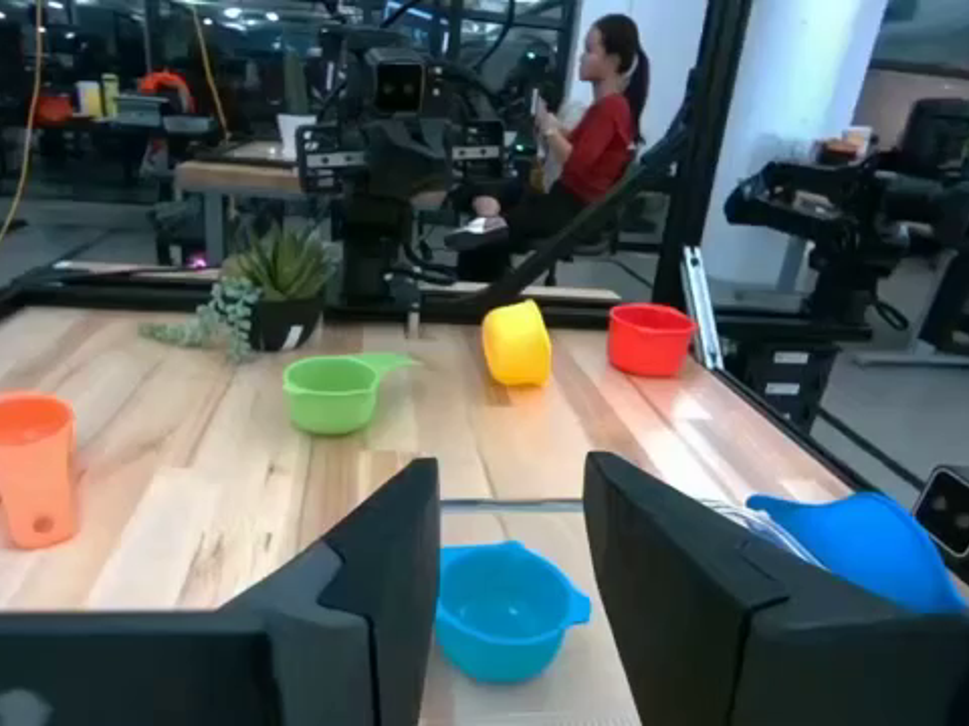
- If the red cup at <653, 331> were stacked directly on top of the orange cup at <21, 436>, which way would the red cup at <653, 331> have to shift sideways in the image: right or left? Return JSON.
- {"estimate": "left"}
- Raising the minimum range of a depth filter until one of the red cup at <653, 331> or the blue cup at <509, 606> is dropped, which goes first? Return JSON.
- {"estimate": "the blue cup"}
- If this photo were converted to a disparity image with closer points shown lighter, which would be darker, the red cup at <653, 331> or the blue cup at <509, 606>? Return JSON.
- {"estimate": "the red cup"}
- After a horizontal flip of the picture, which one should I tell a viewer is the leftmost, the blue cup at <509, 606> or the orange cup at <21, 436>? Return JSON.
- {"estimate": "the blue cup"}
